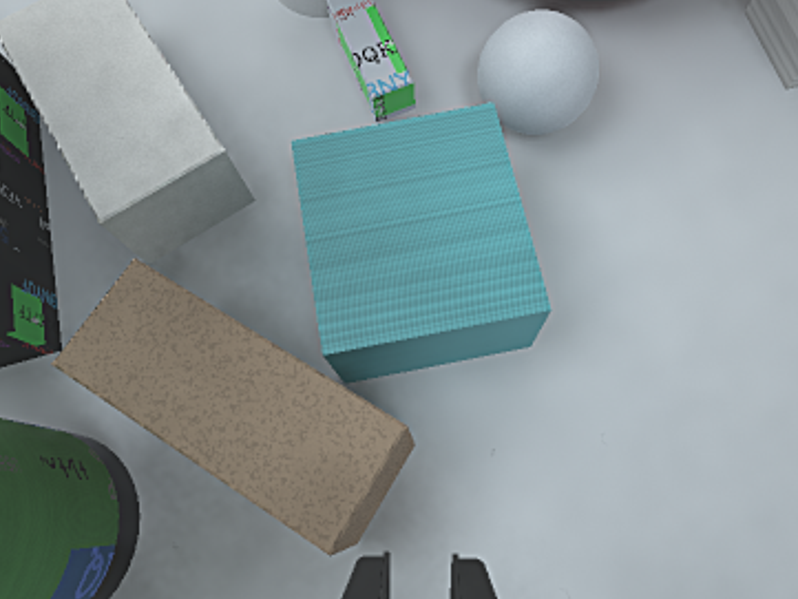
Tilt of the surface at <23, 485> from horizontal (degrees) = 90
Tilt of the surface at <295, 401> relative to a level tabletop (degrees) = 0
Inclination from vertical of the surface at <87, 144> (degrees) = 90
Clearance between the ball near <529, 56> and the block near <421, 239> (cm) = 1.2
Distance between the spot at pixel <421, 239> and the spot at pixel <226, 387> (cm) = 6.8
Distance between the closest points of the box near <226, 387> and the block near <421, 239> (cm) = 0.5
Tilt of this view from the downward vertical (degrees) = 18
